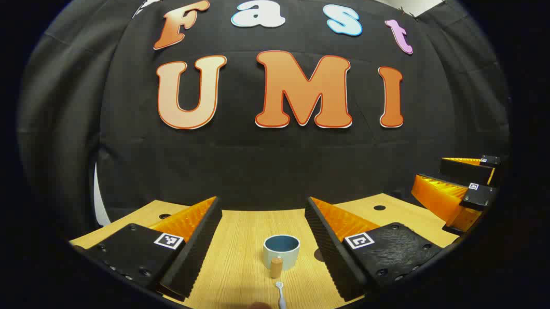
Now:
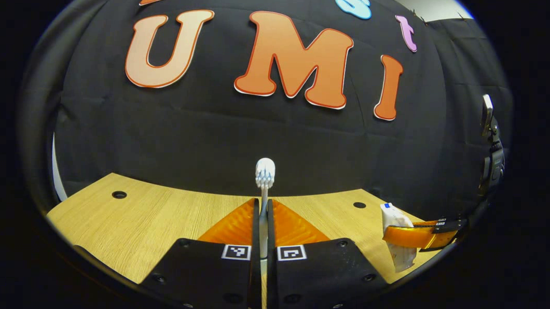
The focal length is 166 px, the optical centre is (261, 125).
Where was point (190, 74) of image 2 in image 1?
[217, 116]
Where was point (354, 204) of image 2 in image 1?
[374, 207]
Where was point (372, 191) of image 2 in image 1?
[393, 194]
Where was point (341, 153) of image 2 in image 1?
[356, 165]
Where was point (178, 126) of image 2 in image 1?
[215, 159]
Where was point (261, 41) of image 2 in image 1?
[271, 80]
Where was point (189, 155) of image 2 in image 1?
[227, 180]
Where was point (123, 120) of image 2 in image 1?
[167, 156]
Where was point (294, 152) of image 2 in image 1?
[313, 169]
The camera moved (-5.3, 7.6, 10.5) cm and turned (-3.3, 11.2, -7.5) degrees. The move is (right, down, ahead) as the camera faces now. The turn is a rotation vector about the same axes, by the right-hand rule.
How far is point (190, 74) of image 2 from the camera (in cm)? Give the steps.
Match in image 1: (217, 116)
Lens distortion: too large to triangulate
Depth: about 44.1 cm
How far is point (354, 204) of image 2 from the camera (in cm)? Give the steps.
Match in image 1: (374, 207)
Lens distortion: too large to triangulate
Depth: about 51.4 cm
